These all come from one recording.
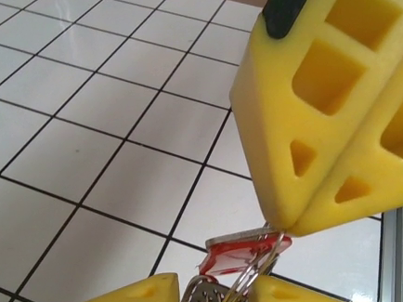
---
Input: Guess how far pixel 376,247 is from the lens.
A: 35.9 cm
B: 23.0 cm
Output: A
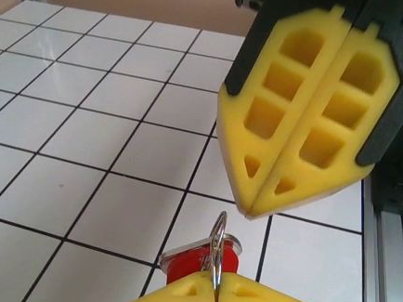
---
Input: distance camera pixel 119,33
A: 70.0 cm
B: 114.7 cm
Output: A
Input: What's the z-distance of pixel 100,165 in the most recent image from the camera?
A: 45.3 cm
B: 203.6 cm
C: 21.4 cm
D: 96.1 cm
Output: A
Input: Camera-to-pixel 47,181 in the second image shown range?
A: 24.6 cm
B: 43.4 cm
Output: B
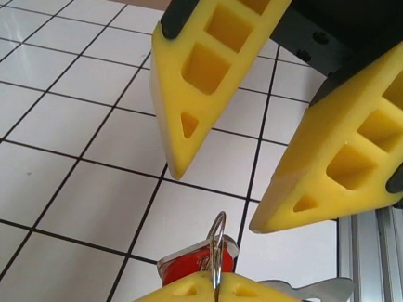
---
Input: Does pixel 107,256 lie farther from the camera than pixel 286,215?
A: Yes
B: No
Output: A
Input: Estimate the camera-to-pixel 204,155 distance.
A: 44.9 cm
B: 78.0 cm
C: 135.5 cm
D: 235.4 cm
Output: A
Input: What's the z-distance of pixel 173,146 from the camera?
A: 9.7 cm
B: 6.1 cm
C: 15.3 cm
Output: A
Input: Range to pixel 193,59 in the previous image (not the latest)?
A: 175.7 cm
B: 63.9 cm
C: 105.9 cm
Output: B
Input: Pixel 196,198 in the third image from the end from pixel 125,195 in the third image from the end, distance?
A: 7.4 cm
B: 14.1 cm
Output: A
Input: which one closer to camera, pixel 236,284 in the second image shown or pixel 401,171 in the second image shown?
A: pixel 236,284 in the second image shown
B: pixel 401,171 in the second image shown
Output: A
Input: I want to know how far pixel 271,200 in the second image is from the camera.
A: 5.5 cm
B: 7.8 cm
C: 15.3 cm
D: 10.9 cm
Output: D
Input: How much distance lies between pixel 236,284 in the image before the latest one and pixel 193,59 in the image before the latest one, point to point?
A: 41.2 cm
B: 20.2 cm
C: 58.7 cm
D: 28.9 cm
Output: C
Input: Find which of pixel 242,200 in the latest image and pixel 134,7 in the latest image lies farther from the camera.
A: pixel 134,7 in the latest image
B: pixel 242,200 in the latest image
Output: A
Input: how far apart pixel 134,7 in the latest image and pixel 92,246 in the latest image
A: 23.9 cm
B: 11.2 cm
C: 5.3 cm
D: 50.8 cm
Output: D
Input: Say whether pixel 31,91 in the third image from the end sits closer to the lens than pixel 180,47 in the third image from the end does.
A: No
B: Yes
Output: B
